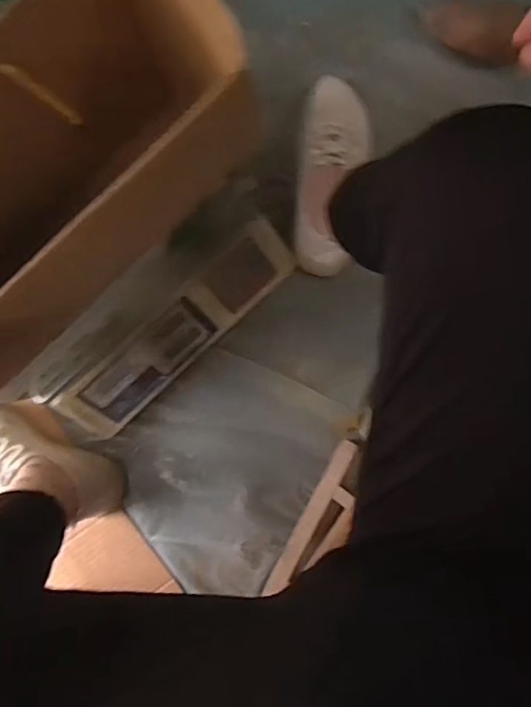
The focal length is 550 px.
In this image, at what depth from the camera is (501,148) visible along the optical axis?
50.1cm

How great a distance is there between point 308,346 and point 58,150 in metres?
0.378

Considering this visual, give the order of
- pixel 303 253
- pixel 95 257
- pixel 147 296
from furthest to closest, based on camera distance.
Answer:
pixel 303 253 → pixel 147 296 → pixel 95 257

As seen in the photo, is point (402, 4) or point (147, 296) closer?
point (147, 296)

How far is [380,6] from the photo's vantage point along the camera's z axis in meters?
0.726

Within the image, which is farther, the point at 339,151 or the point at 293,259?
the point at 293,259

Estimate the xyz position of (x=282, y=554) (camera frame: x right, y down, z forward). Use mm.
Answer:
(22, 268, 736)

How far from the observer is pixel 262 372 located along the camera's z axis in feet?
2.421

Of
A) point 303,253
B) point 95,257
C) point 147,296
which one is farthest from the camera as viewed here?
point 303,253

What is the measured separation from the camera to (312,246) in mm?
683

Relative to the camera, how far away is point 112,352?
0.648m

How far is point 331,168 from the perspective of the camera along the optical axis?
2.053 feet

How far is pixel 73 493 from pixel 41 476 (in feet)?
0.155

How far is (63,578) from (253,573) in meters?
0.250

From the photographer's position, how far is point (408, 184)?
0.470m

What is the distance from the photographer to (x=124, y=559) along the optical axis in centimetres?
74.4

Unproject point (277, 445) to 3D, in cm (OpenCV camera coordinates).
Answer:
(1.6, 12.2, 73.8)

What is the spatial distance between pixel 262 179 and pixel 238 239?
0.149 metres

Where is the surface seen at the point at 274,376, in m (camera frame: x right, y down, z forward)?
(0.011, 0.031, 0.736)

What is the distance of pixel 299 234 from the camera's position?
0.690m

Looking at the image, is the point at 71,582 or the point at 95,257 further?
the point at 71,582

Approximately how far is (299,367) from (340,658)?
41.3cm

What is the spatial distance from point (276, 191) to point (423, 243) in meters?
0.344
